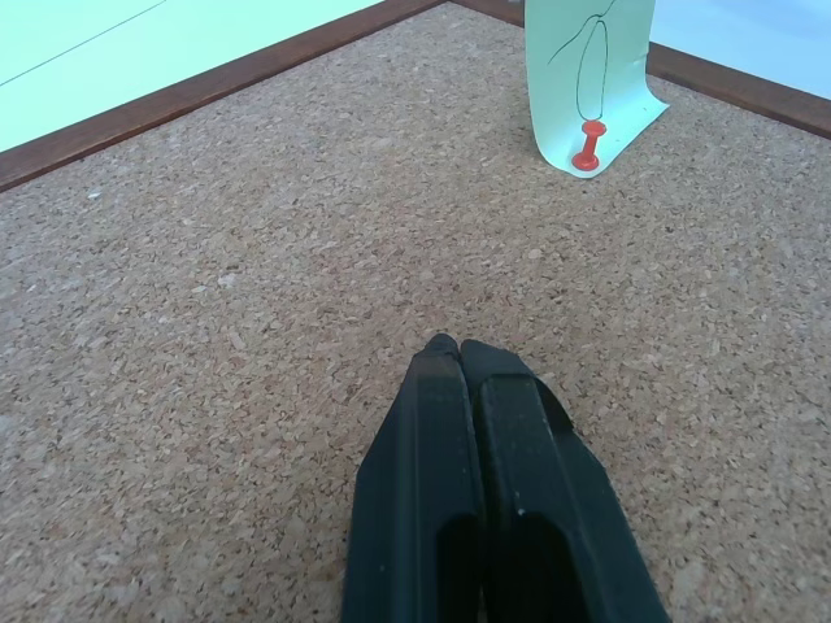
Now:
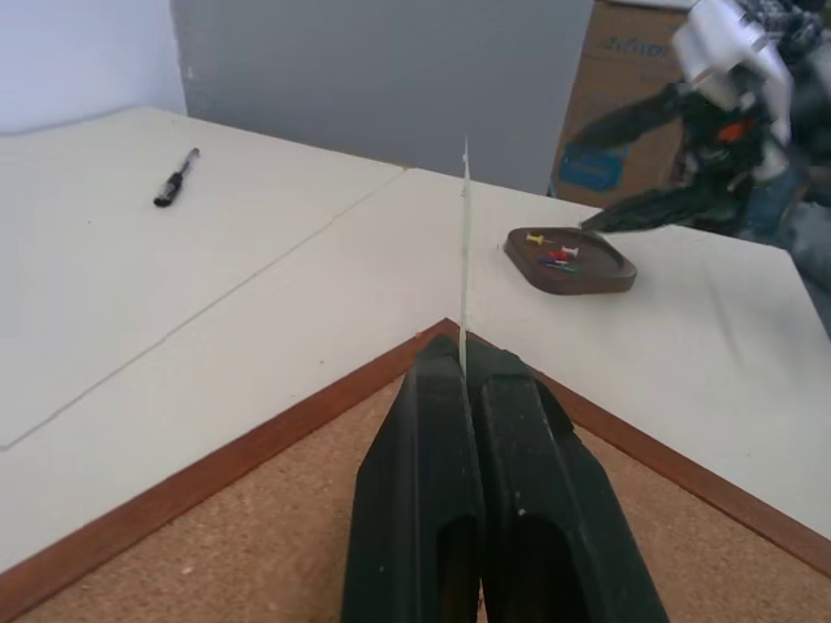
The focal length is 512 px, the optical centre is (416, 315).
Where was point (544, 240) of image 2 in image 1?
out of view
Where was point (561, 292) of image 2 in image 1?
out of view
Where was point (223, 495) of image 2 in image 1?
[146, 134]
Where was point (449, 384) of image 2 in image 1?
on the gripper
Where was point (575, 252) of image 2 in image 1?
out of view
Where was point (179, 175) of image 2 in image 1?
out of view
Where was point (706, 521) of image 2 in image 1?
[782, 145]
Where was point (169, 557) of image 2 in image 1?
[75, 186]
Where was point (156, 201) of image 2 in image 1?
out of view
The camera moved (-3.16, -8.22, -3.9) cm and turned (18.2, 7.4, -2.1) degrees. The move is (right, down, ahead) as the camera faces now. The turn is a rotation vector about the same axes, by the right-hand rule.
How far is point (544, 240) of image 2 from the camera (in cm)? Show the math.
In image 1: out of view, so can't triangulate
Depth by eye ≈ 43.4 cm
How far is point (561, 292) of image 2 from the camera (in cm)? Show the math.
In image 1: out of view, so can't triangulate
Depth by eye ≈ 38.0 cm
